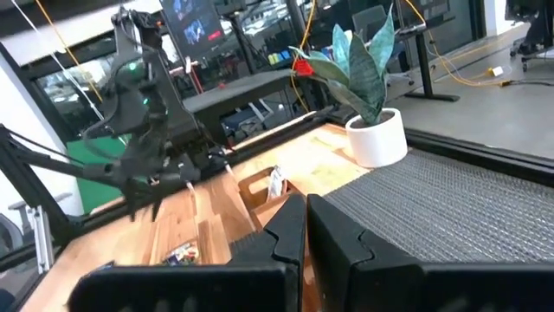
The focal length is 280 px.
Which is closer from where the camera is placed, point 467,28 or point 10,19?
point 10,19

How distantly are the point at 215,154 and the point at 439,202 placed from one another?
0.595m

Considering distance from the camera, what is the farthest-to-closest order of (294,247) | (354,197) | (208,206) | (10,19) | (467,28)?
(467,28), (10,19), (208,206), (354,197), (294,247)

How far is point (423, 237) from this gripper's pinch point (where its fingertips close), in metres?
0.259

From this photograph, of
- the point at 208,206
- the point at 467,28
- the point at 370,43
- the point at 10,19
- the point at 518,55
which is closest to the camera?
the point at 370,43

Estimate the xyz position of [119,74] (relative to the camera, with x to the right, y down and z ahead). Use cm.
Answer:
(-26.9, -13.7, 46.1)

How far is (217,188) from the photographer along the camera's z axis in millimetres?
655

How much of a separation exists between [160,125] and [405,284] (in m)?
0.492

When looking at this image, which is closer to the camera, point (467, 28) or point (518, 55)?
point (518, 55)

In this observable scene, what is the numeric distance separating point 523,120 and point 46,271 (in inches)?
109.52

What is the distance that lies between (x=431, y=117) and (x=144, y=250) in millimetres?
2825

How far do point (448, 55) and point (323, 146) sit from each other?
463.2 centimetres

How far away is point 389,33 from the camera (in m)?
0.453

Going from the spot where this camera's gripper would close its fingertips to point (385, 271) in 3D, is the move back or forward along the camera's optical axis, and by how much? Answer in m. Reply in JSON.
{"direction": "back", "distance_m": 0.065}

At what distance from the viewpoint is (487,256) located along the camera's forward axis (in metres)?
0.263

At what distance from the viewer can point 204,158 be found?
2.416 feet

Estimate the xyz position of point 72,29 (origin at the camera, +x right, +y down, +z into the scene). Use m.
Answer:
(-2.430, -1.465, 3.205)

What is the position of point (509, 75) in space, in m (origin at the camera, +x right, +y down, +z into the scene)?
(2.359, -0.841, 2.885)

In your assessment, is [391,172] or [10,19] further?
[10,19]

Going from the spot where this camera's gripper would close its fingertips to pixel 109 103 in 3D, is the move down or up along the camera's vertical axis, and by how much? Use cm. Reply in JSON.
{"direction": "up", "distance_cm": 9.5}

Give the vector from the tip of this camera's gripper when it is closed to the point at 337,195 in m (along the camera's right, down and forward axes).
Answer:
(0.077, 0.043, 0.342)

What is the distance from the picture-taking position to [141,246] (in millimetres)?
521

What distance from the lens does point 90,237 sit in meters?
0.652

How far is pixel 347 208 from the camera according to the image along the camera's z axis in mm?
409

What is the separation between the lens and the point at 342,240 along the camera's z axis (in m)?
0.068

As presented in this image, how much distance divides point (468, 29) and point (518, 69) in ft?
6.170

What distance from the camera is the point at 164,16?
1.391m
